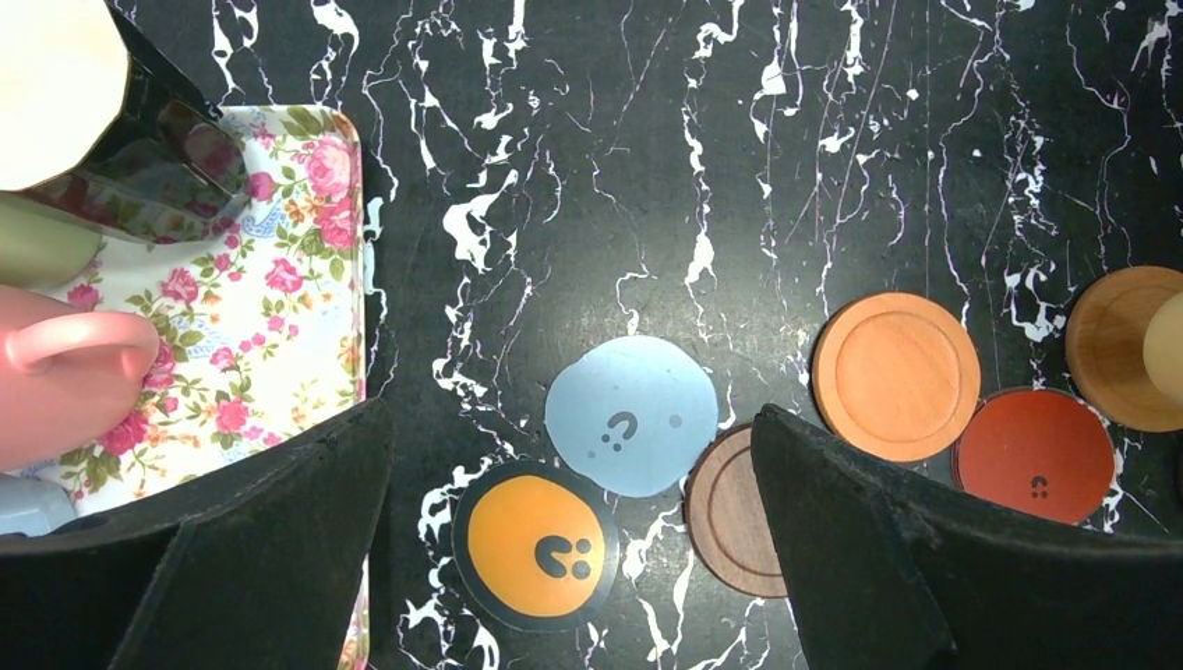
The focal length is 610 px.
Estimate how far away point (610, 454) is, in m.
0.316
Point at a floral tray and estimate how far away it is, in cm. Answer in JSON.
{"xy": [249, 296], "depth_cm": 31.2}
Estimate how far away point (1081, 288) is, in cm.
33.2
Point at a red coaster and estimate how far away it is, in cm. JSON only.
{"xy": [1033, 452], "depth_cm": 32.1}
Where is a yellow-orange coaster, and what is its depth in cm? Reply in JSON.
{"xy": [536, 536], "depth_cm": 31.1}
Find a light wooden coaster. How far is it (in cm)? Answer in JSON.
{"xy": [1115, 310], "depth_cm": 32.5}
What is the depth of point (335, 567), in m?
0.114
